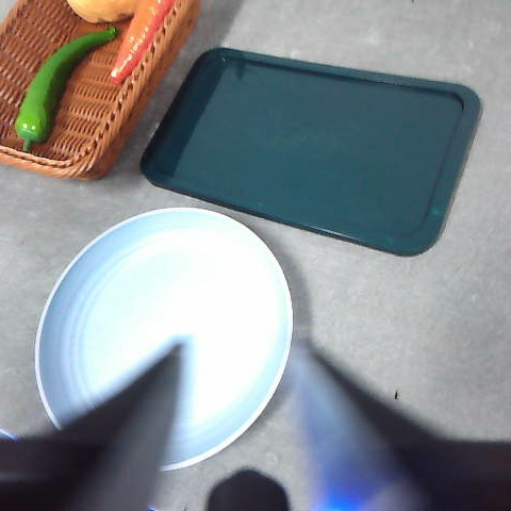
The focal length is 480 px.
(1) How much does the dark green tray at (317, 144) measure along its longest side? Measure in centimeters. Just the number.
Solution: 27.1
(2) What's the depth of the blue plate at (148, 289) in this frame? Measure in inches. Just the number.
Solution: 15.6
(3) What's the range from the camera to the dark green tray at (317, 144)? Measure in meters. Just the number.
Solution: 0.413
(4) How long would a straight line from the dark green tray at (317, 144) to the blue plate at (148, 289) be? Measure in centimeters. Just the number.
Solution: 18.9
